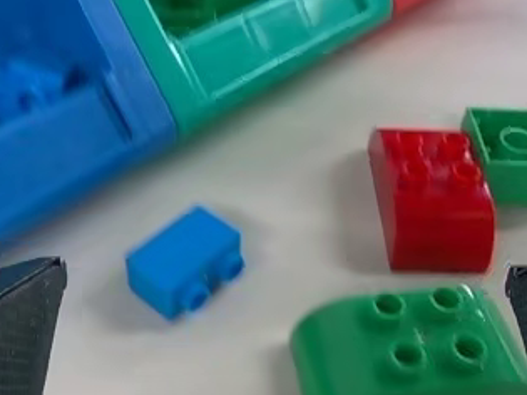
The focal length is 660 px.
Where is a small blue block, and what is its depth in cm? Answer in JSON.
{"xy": [173, 273], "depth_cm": 19.0}
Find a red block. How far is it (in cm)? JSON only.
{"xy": [434, 198], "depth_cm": 20.8}
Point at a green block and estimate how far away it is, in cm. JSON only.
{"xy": [404, 359], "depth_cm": 16.4}
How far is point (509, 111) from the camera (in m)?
0.234
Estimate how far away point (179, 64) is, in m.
0.215
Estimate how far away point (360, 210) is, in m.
0.227
